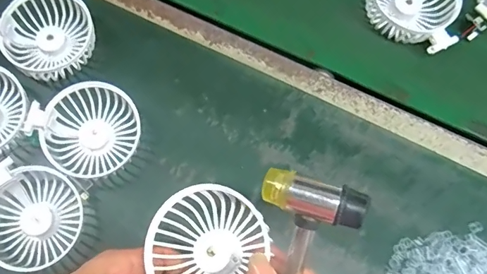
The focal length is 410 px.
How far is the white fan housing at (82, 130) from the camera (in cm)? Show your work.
Edge pixels: (23, 130), (141, 130)
True size ≈ 11.0 cm
Apparent size = 141 - 23 = 118 px
Distance from the camera = focal length * true size / apparent size = 410 * 11.0 / 118 = 38.2 cm
